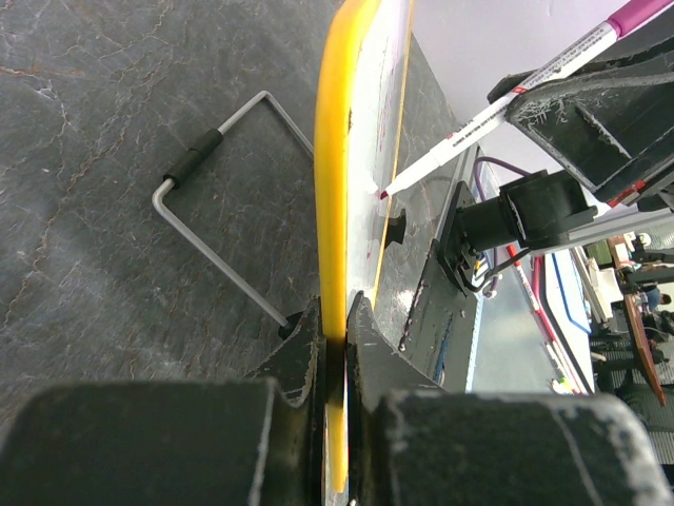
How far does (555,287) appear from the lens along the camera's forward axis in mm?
907

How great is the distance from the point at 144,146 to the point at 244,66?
122mm

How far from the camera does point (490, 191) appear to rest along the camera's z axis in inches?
30.27

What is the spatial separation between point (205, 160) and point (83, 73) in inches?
2.91

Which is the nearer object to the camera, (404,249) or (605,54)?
(605,54)

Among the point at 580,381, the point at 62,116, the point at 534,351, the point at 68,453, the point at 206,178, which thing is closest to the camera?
the point at 68,453

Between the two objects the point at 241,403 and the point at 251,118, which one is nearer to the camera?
the point at 241,403

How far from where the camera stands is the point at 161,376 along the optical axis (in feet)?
0.64

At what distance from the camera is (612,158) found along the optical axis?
8.50 inches

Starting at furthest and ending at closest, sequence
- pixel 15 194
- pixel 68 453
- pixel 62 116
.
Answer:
pixel 62 116 > pixel 15 194 > pixel 68 453

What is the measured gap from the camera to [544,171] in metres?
0.46

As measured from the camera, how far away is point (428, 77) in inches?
26.41

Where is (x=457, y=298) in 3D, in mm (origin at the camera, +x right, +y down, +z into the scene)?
(136, 54, 493)

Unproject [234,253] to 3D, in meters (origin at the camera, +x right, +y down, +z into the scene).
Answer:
(-0.066, 0.000, 0.249)

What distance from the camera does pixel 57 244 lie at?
17.5 cm

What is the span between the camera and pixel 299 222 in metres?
0.31

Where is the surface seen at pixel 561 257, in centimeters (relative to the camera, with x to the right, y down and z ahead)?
(55.4, 1.0, 104.2)

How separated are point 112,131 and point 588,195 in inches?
18.53

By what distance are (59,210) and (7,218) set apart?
0.02m

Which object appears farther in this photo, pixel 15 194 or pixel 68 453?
pixel 15 194

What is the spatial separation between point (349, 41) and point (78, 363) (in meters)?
0.17

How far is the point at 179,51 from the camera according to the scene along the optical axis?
0.855ft

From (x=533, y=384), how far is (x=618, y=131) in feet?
1.73
